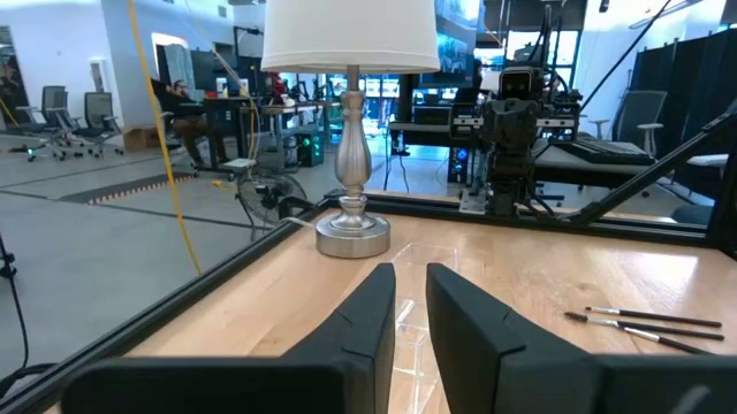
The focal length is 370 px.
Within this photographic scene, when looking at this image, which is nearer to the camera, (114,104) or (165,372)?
(165,372)

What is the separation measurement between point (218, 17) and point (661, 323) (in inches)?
237.50

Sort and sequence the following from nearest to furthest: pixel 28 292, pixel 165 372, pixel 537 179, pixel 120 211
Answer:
pixel 165 372
pixel 537 179
pixel 28 292
pixel 120 211

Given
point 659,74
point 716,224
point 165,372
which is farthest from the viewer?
point 659,74

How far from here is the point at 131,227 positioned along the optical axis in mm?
2893

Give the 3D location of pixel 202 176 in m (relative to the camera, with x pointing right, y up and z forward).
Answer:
(-2.027, 0.411, 4.453)

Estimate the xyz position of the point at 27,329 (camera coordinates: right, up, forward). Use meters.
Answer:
(-1.567, -0.541, 1.683)

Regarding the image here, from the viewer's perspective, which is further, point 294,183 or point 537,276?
point 294,183

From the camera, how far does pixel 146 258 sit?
7.857ft

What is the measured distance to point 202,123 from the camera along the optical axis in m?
4.406

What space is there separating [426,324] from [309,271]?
195mm

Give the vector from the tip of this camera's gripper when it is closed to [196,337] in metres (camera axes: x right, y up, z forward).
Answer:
(-0.193, -0.114, 0.279)

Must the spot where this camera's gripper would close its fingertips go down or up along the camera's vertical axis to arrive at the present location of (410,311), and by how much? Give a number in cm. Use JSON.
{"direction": "down", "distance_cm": 10.0}

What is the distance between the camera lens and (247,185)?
2785 millimetres

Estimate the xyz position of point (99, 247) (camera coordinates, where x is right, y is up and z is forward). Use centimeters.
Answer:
(-186.4, -25.4, 253.4)

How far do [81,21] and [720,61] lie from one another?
7355 mm

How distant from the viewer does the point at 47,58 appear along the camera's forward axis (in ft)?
16.814

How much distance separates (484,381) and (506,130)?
51.0 cm

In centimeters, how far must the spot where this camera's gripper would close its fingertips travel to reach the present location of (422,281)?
41.6

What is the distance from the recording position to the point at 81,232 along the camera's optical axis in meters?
2.772

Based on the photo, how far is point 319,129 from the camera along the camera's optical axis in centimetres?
504.6

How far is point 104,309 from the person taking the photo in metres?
1.835

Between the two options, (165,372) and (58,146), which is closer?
(165,372)

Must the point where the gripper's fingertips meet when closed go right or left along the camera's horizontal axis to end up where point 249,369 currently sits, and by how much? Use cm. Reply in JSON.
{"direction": "left", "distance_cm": 2.2}

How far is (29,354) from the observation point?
152.6 cm

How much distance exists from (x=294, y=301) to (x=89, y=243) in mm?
2852

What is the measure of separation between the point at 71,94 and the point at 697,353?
22.914 ft
